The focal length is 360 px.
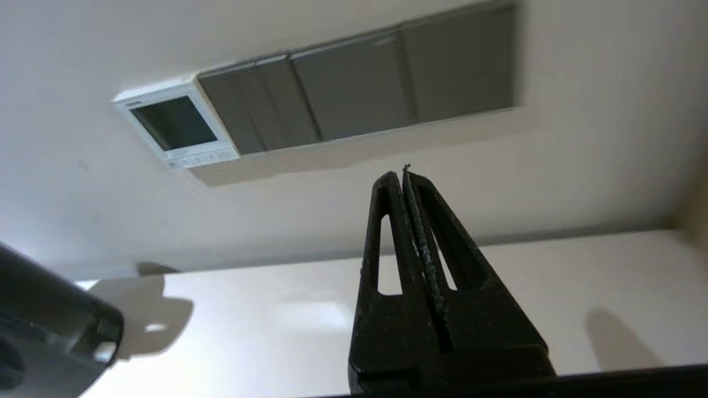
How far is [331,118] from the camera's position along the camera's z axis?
318 millimetres

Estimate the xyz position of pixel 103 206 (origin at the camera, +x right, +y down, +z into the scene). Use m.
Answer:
(-0.349, 0.008, 0.486)

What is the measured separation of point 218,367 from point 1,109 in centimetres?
37.4

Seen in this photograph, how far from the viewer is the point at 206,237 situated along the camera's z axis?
0.51 meters

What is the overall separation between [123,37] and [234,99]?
10.5 cm

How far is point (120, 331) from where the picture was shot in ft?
1.69

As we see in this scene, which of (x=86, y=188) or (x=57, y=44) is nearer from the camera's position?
(x=57, y=44)

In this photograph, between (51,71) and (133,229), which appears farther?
(133,229)

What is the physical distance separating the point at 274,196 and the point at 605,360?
37.9 centimetres

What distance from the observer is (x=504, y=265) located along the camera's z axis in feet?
1.38

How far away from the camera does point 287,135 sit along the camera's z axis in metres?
0.34

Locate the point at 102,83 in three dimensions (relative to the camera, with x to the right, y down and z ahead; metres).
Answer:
(-0.244, -0.113, 0.338)

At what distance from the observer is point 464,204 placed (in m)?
0.41

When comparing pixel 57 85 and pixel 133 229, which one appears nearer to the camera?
pixel 57 85

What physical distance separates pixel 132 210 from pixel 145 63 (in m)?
0.25

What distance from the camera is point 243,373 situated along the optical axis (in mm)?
422

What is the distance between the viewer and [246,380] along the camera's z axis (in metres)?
0.42

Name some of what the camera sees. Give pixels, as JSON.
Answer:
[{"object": "buttons", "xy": [199, 160]}]
